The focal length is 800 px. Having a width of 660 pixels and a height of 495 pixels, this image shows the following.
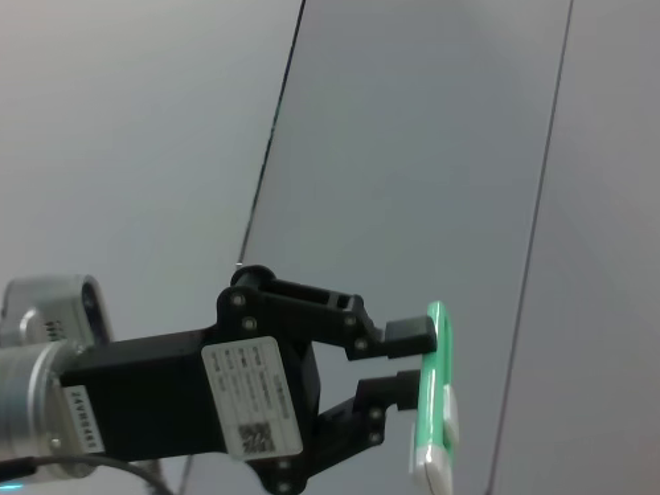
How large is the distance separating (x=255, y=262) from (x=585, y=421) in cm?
46.5

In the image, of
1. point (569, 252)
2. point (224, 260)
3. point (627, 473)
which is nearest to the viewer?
point (627, 473)

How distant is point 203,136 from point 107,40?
0.151 meters

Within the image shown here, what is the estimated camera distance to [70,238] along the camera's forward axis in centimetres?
84.0

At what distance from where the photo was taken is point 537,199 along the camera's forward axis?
701 mm

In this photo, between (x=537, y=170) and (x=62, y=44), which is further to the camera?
(x=62, y=44)

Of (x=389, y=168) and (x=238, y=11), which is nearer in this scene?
(x=389, y=168)

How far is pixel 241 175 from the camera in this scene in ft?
3.235

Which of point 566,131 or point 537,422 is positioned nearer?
point 537,422

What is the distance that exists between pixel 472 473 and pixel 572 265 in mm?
186

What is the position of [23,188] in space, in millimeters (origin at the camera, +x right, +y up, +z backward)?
(-311, 60, -811)

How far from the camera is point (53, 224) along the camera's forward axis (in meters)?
0.829

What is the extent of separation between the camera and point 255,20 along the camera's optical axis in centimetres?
101.3

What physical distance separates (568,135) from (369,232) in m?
0.226

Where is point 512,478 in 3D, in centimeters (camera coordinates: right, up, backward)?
(14.1, -17.9, -62.5)

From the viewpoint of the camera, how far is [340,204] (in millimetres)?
883

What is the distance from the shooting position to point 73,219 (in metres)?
0.843

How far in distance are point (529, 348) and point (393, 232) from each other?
0.683 feet

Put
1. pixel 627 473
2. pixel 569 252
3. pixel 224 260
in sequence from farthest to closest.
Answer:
pixel 224 260
pixel 569 252
pixel 627 473

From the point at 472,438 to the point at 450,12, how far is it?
17.80 inches

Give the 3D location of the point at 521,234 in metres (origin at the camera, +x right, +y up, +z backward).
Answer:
(0.165, 0.011, -0.698)

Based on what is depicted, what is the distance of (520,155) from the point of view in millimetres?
730

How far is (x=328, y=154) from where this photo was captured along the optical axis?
92.8 centimetres
